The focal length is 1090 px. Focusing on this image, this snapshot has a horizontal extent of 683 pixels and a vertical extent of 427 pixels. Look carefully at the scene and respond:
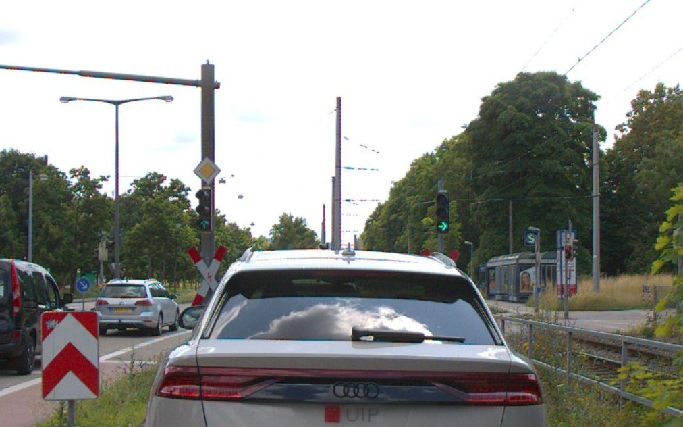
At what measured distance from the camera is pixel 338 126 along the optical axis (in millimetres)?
57947

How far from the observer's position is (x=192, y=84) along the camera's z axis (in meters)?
22.4

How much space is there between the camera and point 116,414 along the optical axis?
1088 cm

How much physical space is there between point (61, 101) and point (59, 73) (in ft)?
112

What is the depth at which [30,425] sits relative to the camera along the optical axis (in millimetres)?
11597

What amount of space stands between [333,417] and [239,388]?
444 millimetres

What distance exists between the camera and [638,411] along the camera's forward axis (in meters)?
8.34

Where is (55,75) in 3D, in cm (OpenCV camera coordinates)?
(-579, -266, 2239)

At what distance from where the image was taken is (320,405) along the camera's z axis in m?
4.60

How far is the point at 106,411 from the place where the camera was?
1144cm

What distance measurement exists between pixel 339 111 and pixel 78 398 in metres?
48.8

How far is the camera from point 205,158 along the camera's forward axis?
22.4 metres

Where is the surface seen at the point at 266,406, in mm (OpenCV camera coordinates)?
(-322, 786, 4644)

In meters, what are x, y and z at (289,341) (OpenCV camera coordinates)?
(-0.23, 0.53, 4.72)

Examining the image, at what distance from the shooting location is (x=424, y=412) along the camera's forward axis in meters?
4.67

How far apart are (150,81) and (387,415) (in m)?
18.6

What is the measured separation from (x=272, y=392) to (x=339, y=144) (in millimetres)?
53323

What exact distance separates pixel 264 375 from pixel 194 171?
17393 mm
